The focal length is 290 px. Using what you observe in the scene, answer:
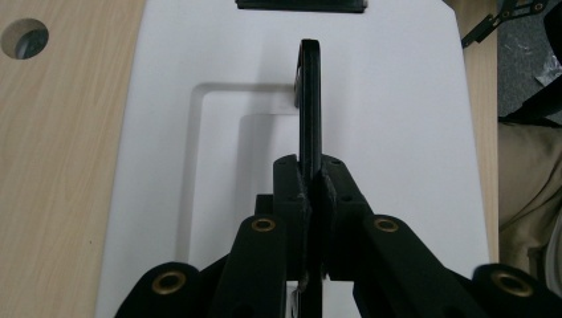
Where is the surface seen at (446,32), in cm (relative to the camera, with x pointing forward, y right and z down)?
(18.1, 10.6, -8.0)

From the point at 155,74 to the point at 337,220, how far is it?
0.466 feet

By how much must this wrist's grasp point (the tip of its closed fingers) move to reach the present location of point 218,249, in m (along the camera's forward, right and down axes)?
(0.016, -0.038, 0.034)

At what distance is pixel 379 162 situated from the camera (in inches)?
6.14

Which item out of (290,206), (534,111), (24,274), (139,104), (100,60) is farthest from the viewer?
(534,111)

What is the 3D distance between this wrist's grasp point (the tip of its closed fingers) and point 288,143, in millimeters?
41

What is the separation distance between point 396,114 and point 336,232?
11.1 cm

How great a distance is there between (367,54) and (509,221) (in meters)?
0.371

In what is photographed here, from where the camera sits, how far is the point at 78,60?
30.9 centimetres

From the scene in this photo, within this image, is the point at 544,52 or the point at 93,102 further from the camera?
the point at 544,52

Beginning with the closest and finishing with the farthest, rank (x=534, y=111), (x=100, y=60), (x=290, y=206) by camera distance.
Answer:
1. (x=290, y=206)
2. (x=100, y=60)
3. (x=534, y=111)

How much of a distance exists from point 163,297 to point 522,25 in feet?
4.816

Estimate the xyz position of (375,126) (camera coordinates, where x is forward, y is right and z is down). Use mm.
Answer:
(163, 55, -18)

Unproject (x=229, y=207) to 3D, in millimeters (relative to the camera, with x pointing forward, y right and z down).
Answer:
(140, -24, 24)

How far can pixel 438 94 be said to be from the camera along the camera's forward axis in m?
0.170

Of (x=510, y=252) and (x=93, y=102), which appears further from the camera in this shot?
(x=510, y=252)

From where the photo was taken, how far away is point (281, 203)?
78 mm

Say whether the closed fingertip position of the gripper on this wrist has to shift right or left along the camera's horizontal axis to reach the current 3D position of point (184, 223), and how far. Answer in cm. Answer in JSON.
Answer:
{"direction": "left", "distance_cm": 5.5}

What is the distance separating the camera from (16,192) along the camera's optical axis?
0.277 meters

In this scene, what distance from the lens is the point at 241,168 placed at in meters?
0.150

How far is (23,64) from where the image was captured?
0.306 metres

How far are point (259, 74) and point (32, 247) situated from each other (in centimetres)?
27.5

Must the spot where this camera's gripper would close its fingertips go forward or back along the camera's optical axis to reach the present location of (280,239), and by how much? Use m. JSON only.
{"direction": "back", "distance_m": 0.046}

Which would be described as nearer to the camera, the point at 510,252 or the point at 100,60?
the point at 100,60

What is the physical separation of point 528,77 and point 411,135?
1.220m

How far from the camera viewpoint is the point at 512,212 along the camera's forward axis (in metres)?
0.385

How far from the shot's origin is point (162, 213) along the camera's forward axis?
0.136 meters
